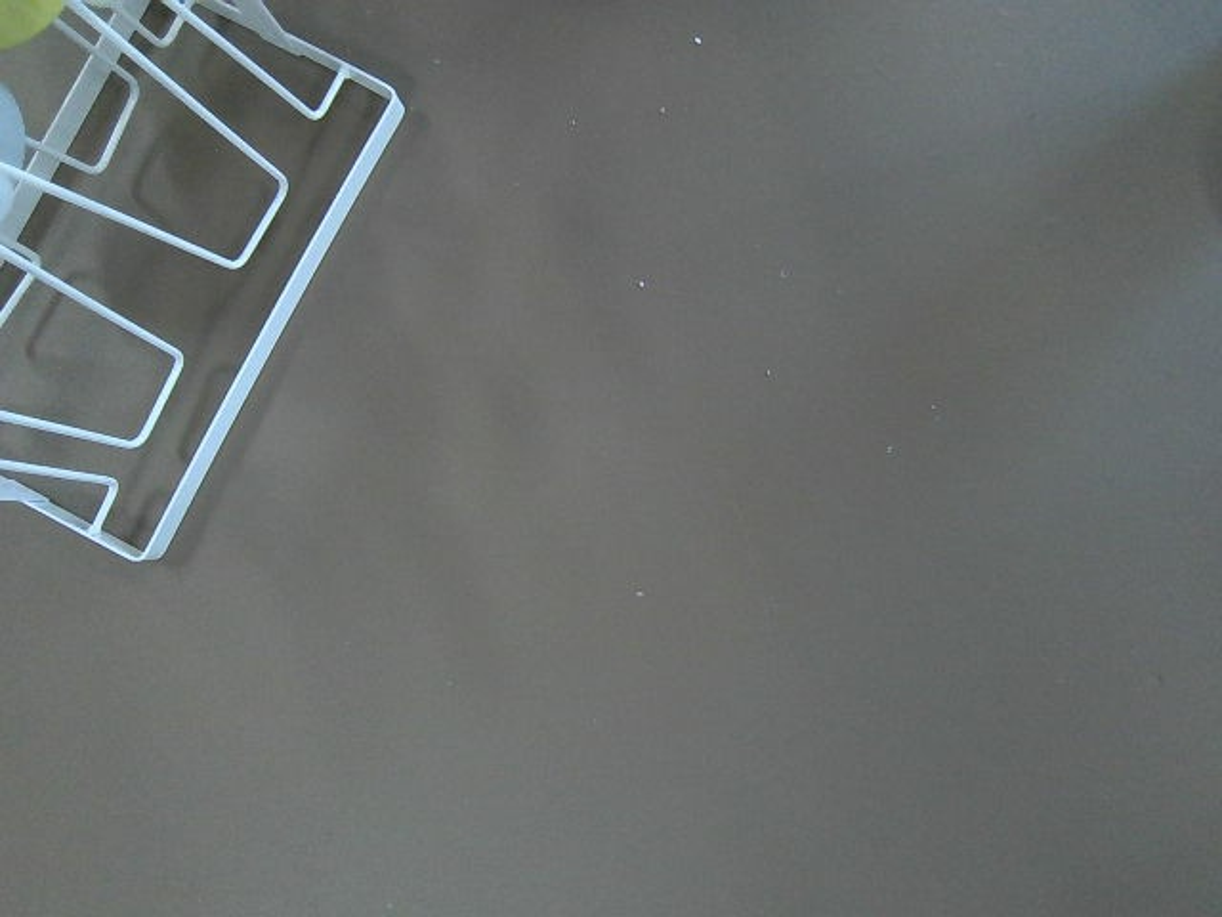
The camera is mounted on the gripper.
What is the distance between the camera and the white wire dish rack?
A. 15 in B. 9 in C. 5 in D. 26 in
A. 15 in
